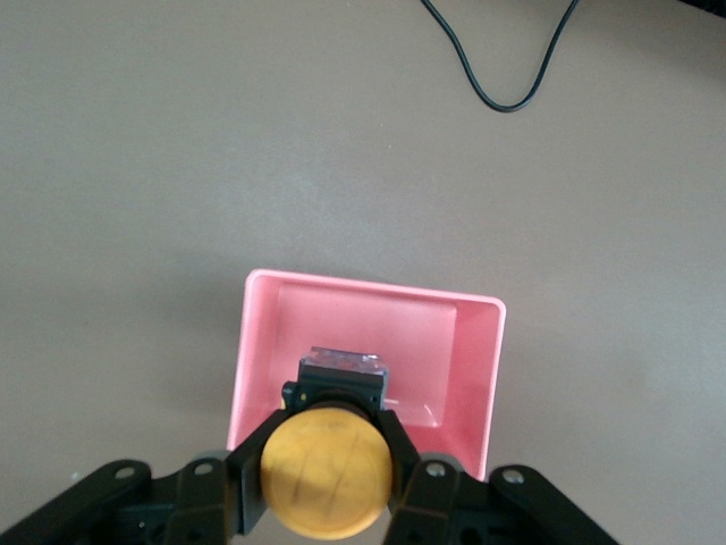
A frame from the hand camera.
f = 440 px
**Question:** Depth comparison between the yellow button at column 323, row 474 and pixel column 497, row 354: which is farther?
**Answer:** Pixel column 497, row 354 is further away.

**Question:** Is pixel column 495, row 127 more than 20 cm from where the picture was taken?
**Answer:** Yes.

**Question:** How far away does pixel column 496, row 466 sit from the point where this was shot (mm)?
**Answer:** 317 mm.

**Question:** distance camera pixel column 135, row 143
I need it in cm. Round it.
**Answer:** It's about 30 cm away.

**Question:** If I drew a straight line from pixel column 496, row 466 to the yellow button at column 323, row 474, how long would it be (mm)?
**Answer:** My estimate is 238 mm.

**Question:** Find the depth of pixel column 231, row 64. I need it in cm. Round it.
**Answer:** About 30 cm.

